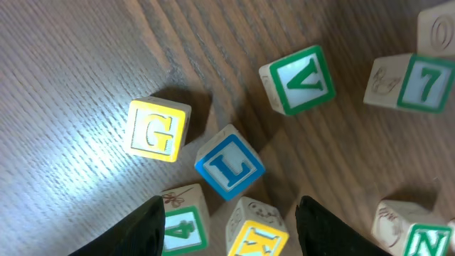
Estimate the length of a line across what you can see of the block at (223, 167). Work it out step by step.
Physical size ≈ 3.2 cm
Edges: (208, 181), (249, 145)
Size in pixels = √((249 - 208)² + (181 - 145)²) = 55 px
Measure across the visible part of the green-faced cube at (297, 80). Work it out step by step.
Physical size ≈ 3.1 cm
Edges: (288, 55), (308, 108)
Size in pixels = √((308 - 288)² + (108 - 55)²) = 57 px
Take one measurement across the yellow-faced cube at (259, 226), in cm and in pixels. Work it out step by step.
Physical size ≈ 4.2 cm
Edges: (226, 226), (285, 226)
Size in pixels = 285 - 226 = 59 px
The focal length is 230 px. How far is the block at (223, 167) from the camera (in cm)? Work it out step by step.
Distance from the camera = focal length · physical size / size in pixels = 230 · 3.2 / 55 = 13.4 cm
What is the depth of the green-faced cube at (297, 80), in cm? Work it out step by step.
Distance from the camera = focal length · physical size / size in pixels = 230 · 3.1 / 57 = 12.5 cm
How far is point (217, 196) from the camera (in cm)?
16.8
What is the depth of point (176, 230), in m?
0.139
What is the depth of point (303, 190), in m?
0.171
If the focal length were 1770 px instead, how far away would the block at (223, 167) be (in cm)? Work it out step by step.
Distance from the camera = focal length · physical size / size in pixels = 1770 · 3.2 / 55 = 103.0 cm
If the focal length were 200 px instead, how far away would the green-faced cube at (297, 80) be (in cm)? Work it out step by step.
Distance from the camera = focal length · physical size / size in pixels = 200 · 3.1 / 57 = 10.9 cm
